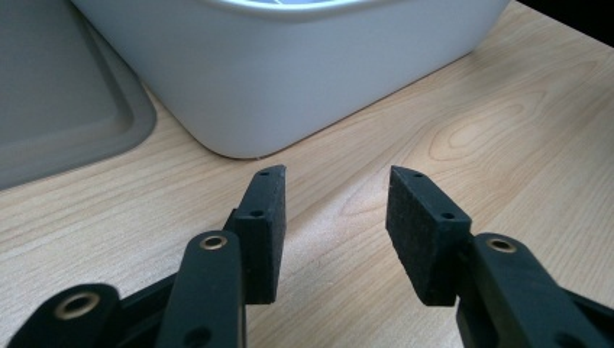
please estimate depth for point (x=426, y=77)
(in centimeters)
25.2 centimeters.
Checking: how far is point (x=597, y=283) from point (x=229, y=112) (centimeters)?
19.1 centimeters.
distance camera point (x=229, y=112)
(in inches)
5.2 inches.
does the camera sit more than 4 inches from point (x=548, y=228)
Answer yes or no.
Yes.
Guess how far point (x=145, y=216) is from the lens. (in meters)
0.128 meters.
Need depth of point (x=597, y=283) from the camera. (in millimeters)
150 millimeters.
